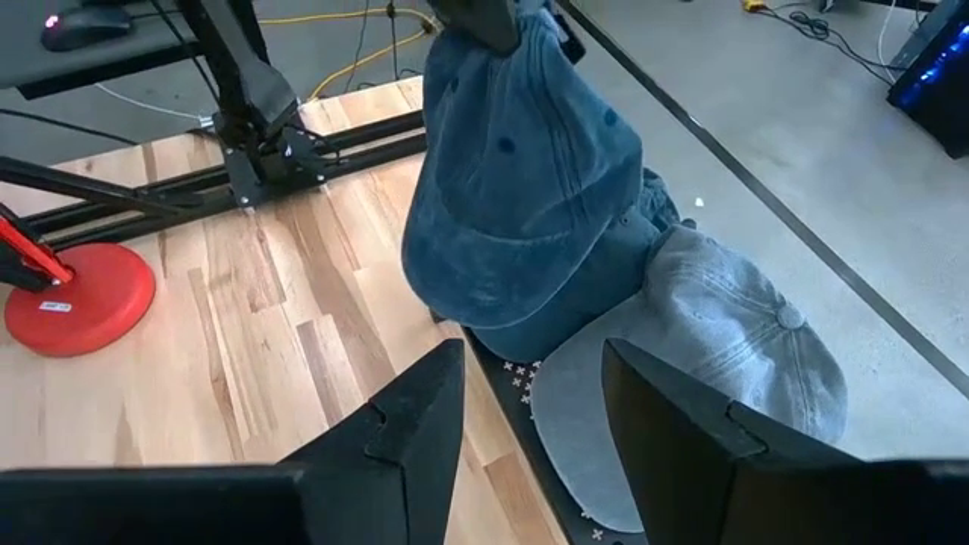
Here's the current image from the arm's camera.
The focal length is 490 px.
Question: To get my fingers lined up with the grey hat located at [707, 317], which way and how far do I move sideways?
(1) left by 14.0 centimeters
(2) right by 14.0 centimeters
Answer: (2)

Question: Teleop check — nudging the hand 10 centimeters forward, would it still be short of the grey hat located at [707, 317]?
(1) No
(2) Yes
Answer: (2)

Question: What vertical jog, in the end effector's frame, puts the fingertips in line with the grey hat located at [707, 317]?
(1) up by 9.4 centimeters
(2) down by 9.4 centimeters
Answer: (2)

